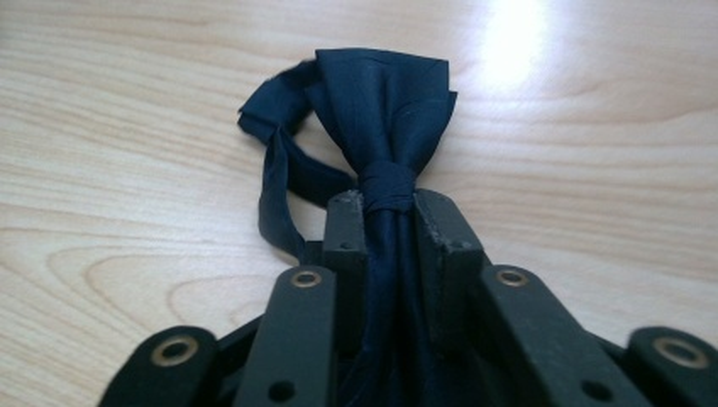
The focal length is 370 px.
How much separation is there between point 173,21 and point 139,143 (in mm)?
81

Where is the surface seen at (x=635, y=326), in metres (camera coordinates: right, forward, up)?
(0.079, 0.103, -0.035)

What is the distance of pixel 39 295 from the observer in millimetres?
117

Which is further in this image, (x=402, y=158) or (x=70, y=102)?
(x=70, y=102)

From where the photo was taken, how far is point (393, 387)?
8.4 cm

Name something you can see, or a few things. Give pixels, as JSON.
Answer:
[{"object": "dark bow tie", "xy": [385, 102]}]

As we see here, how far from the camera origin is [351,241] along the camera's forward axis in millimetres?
77

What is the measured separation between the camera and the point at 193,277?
0.118 metres

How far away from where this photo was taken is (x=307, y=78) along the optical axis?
0.454 feet

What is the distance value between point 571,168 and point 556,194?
1.3cm

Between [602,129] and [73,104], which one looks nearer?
[602,129]

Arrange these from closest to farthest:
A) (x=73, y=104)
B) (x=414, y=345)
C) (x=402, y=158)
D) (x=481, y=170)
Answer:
(x=414, y=345)
(x=402, y=158)
(x=481, y=170)
(x=73, y=104)

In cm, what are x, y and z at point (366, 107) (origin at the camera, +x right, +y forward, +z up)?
(0.3, 11.7, 3.0)

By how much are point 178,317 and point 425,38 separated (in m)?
0.154

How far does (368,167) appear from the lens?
109 mm

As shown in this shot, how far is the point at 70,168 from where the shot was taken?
0.142 metres

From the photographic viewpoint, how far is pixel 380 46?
170 millimetres
